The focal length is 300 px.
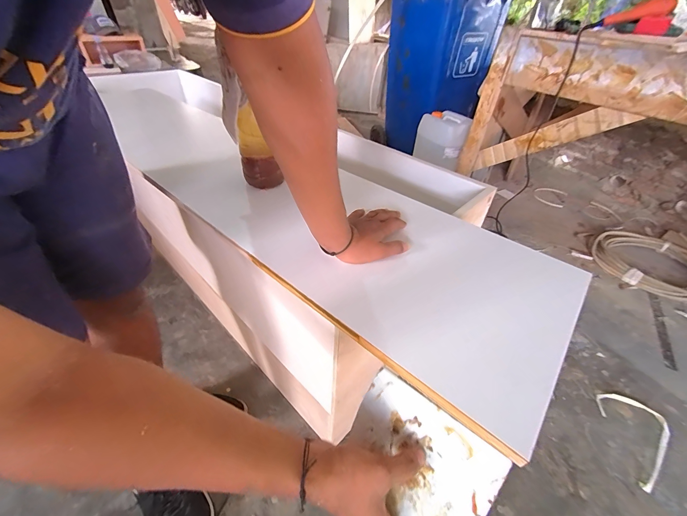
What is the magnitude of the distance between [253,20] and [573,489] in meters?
1.108

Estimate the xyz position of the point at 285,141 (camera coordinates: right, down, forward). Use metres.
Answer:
(-0.059, -0.118, 0.299)

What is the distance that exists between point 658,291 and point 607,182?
83.4cm

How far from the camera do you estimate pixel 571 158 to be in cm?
192.1

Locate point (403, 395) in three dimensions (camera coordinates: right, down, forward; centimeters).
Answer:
(6.7, 15.4, 33.4)

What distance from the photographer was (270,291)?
53.0cm

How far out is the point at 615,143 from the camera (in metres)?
1.736

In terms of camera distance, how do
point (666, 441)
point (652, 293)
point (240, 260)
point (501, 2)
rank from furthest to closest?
1. point (501, 2)
2. point (652, 293)
3. point (666, 441)
4. point (240, 260)

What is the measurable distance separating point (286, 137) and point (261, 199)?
295mm

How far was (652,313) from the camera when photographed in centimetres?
121.5

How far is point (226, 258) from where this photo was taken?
24.09 inches

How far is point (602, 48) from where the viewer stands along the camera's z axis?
41.06 inches

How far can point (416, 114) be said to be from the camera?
1.884 metres

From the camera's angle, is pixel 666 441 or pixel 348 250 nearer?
pixel 348 250

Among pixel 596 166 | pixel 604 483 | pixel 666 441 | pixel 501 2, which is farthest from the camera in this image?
pixel 596 166

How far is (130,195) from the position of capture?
513 millimetres

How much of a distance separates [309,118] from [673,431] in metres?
1.319

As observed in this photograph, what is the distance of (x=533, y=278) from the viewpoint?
0.448 metres

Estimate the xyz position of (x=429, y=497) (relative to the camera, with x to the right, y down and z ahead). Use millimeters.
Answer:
(85, 238, 296)

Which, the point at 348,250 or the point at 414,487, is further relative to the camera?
the point at 348,250

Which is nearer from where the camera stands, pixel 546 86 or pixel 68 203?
pixel 68 203

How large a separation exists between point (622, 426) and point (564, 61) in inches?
49.45

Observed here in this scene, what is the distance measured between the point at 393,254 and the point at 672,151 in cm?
208.7
